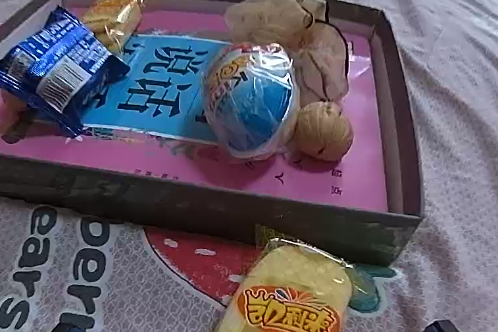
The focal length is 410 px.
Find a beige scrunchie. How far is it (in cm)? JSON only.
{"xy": [294, 26], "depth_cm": 23.6}
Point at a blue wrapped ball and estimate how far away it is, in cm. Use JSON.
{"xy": [254, 98], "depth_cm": 17.8}
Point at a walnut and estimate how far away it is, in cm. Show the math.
Location: (327, 131)
Edge pixels: (318, 158), (332, 102)
Span in the image = sqrt((332 - 318)^2 + (158 - 102)^2) = 58 px
True span: about 3.0 cm
Distance from the camera = focal length * true span / span in the image = 410 * 3.0 / 58 = 21.2 cm
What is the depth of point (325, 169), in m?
0.21
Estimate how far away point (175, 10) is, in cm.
32.2
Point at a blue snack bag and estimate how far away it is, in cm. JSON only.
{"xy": [57, 69], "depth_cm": 20.2}
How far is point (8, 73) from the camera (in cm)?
19.2
